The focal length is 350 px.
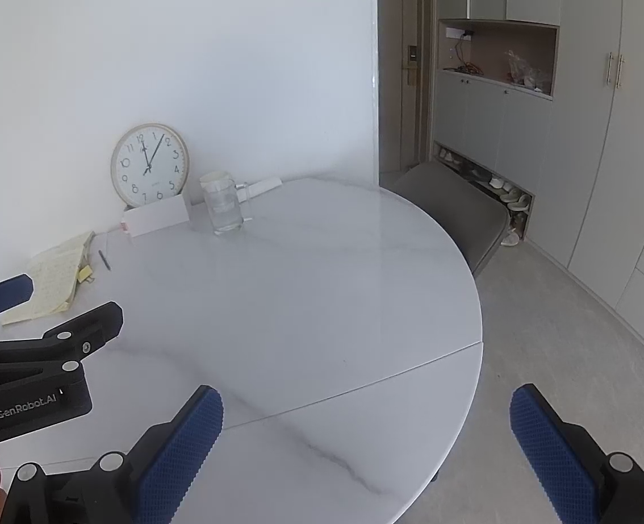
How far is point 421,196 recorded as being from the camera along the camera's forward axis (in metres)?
0.921

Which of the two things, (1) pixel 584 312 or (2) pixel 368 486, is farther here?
(1) pixel 584 312

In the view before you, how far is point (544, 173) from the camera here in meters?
1.730

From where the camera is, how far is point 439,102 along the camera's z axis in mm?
2573

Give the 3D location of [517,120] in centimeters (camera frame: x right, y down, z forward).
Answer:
(118.6, -92.4, 181.7)

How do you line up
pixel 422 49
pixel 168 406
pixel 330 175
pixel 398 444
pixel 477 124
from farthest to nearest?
pixel 422 49 > pixel 477 124 > pixel 330 175 > pixel 168 406 > pixel 398 444

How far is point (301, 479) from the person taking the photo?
37.0cm

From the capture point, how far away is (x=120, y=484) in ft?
0.206

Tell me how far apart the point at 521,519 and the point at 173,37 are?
181.2cm

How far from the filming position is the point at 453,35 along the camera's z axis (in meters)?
2.222

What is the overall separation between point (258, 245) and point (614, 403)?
1539 millimetres

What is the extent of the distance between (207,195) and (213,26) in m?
0.502

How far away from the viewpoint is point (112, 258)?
2.807ft

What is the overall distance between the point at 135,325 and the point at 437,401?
1.891 ft

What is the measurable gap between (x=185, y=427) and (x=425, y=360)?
0.466m

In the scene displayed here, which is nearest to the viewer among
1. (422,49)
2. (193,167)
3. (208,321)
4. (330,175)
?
(208,321)

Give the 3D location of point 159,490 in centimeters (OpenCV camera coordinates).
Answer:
(-4.5, 5.8, 7.0)

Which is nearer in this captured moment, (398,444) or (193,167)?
(398,444)

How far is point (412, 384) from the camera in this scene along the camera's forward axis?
46.9cm

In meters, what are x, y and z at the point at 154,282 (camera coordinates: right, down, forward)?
(-0.388, 0.040, 0.738)

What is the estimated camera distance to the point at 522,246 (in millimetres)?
1989

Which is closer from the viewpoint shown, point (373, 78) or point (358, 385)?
point (358, 385)

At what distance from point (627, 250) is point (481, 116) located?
137.5cm
